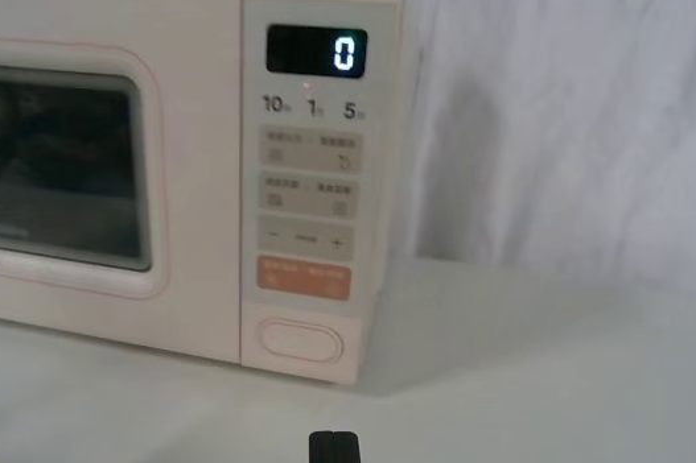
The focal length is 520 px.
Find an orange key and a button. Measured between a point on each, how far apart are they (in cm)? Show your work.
Orange key: at (303, 276), depth: about 31.9 cm
Button: at (300, 339), depth: about 34.0 cm
Gap across the image: about 4.2 cm
Depth gap = 34.0 - 31.9 = 2.1 cm
Straight-line distance = sqrt(gap across the image^2 + depth gap^2) = sqrt(4.2^2 + 2.1^2) = 4.7 cm
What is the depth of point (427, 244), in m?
0.659
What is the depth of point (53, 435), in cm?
30.8
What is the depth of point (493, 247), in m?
0.641
